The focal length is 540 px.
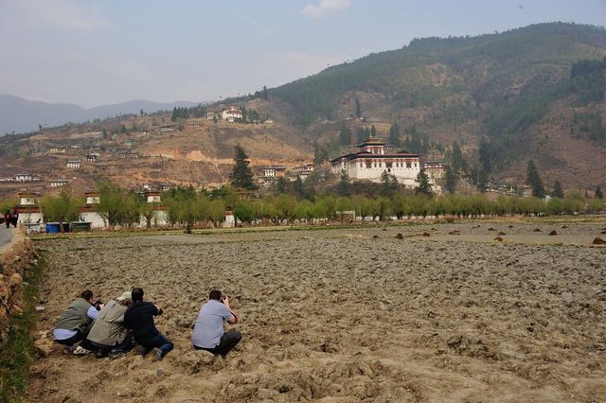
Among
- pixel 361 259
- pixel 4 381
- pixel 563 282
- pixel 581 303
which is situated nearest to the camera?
pixel 4 381

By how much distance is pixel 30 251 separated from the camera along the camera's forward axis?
29.1 m

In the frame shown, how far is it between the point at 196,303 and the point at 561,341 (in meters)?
9.72

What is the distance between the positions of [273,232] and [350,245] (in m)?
28.4

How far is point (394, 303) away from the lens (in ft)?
49.9

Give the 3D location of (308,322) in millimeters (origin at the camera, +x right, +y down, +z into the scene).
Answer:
(126, 2921, 12945)

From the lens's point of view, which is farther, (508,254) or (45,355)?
(508,254)

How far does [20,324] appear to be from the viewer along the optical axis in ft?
42.8

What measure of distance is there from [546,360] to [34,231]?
76.0 metres

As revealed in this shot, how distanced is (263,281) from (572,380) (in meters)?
13.1

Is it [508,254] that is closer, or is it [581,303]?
[581,303]

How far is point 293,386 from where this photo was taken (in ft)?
27.6

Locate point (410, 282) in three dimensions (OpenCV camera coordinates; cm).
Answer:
(380, 286, 1892)

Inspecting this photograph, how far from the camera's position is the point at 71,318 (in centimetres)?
1131

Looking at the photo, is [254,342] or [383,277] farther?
[383,277]

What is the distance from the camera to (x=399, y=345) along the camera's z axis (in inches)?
420

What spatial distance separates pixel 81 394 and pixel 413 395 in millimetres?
5423

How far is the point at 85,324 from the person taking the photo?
1148cm

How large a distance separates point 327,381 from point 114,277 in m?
16.8

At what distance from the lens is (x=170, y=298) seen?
1688 centimetres

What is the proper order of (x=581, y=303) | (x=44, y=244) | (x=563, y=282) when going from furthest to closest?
1. (x=44, y=244)
2. (x=563, y=282)
3. (x=581, y=303)

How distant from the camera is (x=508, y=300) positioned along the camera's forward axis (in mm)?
15000

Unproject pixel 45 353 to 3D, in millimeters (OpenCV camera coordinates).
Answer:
(-5330, 3151, 11094)
